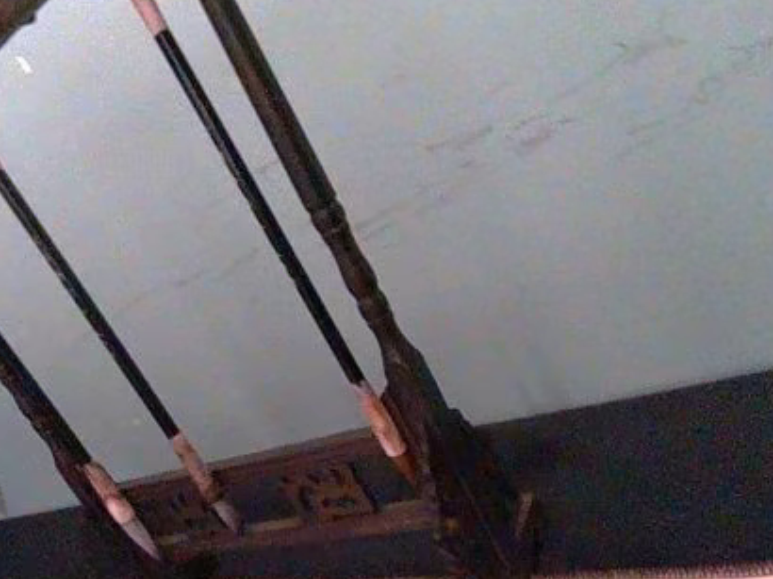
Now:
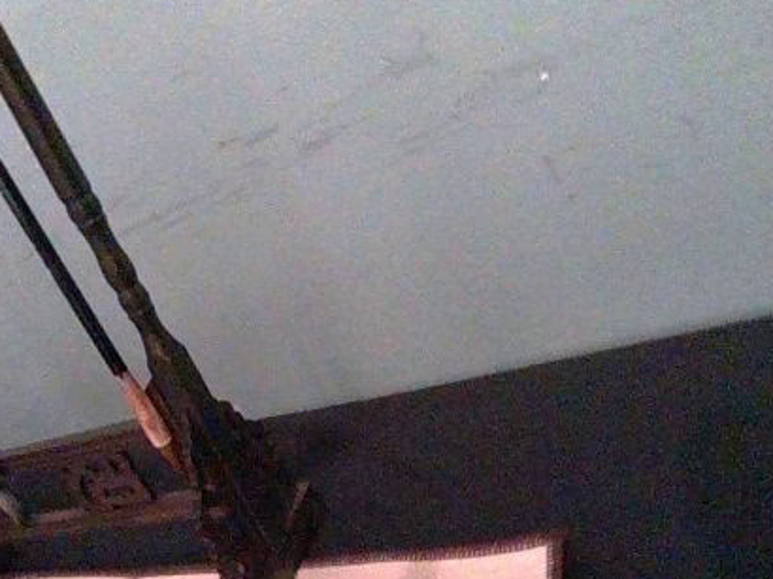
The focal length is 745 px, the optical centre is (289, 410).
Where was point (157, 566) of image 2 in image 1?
[367, 578]
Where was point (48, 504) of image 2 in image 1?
[265, 513]
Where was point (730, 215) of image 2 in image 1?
out of view
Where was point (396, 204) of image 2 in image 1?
[623, 198]
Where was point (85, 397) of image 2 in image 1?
[277, 408]
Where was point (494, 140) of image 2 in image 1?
[744, 121]
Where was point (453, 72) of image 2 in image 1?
[698, 51]
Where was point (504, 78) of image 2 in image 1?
[760, 51]
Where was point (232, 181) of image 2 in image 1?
[441, 186]
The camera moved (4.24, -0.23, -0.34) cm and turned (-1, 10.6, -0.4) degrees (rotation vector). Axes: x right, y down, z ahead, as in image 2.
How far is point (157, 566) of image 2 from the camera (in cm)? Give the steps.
In image 1: (367, 578)
Lens distortion: small
With the camera's turn undone = (367, 578) rotated by (1, -10.6, 0.4) degrees = (228, 564)
Parallax in x = 228 − 157 = 71 px
Pixels from centre = 228 − 289 = -61 px
Depth = (focal length × move right − pixels from centre × move ahead) / parallax = (745 × 4.24 − (-61) × (-0.34)) / 71 = (3158.8 − 20.74) / 71 = 3138.06 / 71 = 44.2 cm
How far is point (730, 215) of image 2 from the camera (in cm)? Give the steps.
In image 1: out of view, so can't triangulate
Depth ≈ 36.6 cm
